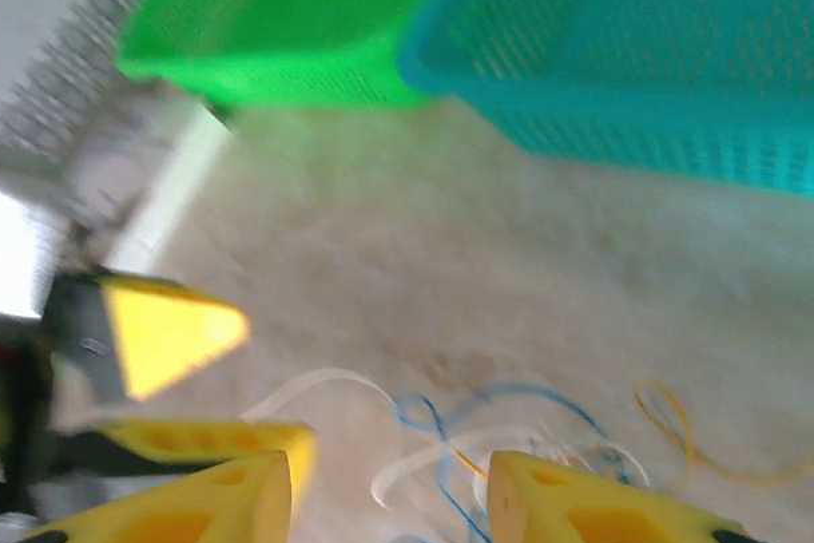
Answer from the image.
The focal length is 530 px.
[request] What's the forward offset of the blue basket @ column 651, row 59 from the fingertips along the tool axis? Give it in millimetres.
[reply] 283 millimetres.
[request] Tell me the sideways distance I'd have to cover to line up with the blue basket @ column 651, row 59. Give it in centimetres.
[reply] 16.6 centimetres to the right.
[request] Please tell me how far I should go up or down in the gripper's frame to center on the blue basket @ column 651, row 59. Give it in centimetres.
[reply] 5.4 centimetres up.
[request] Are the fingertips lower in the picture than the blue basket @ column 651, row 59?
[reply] Yes.
